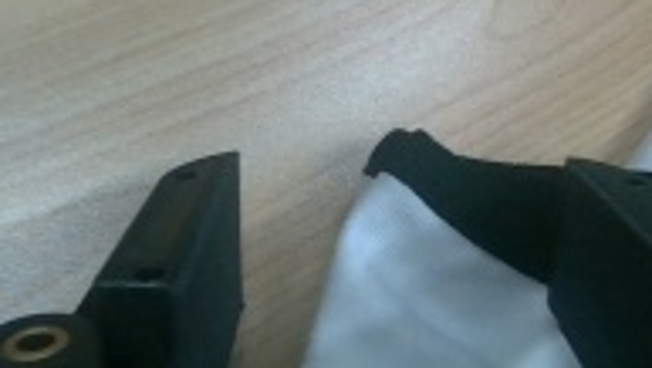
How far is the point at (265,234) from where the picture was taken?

11.6 cm

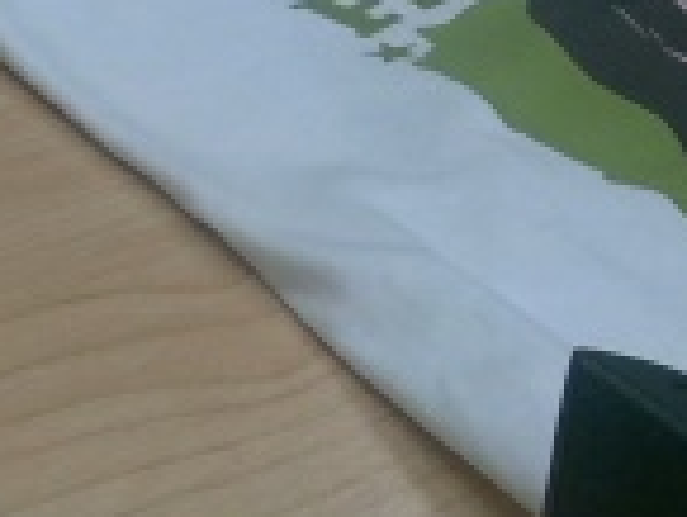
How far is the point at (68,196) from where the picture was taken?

21.4 cm

